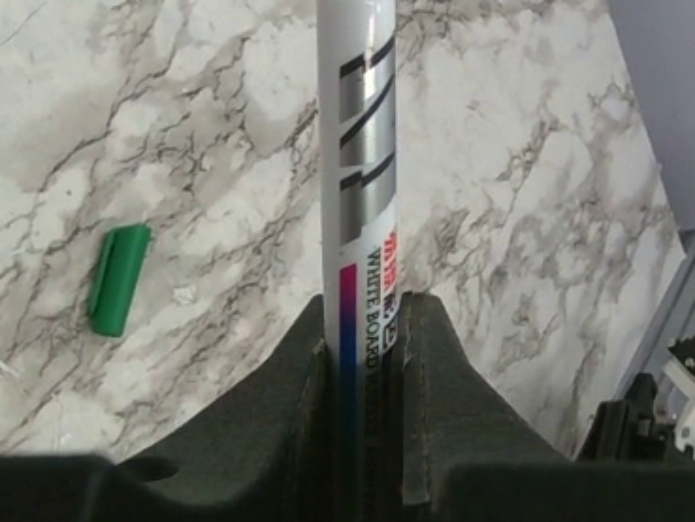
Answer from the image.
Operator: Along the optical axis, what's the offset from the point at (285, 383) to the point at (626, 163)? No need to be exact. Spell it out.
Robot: fifty-six centimetres
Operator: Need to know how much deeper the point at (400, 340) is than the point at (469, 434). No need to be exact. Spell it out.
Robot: three centimetres
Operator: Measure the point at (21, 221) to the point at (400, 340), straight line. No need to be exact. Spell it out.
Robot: twenty-one centimetres
